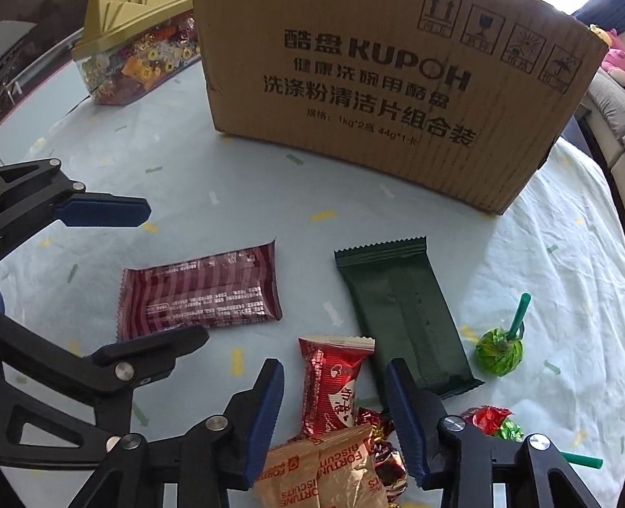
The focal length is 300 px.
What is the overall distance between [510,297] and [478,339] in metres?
0.039

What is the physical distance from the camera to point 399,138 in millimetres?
171

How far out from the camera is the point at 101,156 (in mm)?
229

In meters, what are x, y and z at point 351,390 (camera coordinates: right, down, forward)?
(0.016, 0.056, 0.114)

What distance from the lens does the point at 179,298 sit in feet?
0.482

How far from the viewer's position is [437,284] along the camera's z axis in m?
0.150

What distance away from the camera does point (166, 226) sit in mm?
181

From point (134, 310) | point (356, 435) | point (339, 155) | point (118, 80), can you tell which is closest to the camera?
point (356, 435)

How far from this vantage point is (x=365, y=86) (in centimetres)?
15.1

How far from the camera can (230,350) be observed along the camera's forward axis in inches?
5.51

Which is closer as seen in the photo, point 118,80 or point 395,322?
point 395,322

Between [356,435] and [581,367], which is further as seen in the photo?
[581,367]

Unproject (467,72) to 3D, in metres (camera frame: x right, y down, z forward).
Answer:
(0.074, -0.094, 0.117)

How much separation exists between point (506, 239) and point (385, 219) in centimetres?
8.9

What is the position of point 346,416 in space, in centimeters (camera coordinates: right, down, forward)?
(1.3, 6.5, 10.8)

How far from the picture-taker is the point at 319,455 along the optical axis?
0.088 metres

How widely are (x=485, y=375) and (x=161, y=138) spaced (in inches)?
11.87

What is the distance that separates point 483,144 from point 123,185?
10.10 inches

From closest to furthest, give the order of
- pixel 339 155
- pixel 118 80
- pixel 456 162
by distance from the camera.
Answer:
pixel 456 162 < pixel 339 155 < pixel 118 80

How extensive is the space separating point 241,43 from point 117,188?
0.475 feet

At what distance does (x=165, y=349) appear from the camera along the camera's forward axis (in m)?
0.106

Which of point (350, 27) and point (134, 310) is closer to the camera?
point (350, 27)

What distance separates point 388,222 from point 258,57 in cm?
13.4
